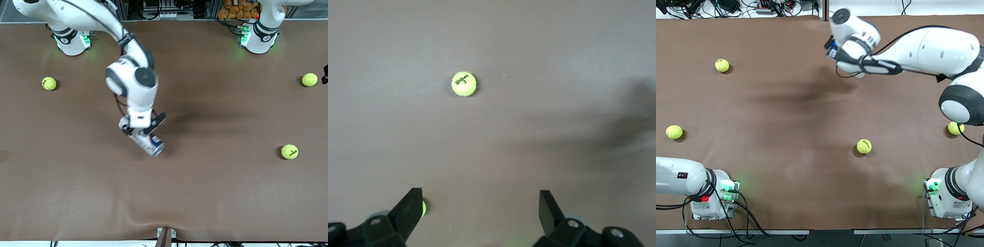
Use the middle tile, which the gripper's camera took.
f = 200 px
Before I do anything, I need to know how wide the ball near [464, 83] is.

6.9 centimeters

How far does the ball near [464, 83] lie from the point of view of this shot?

53.6 centimeters

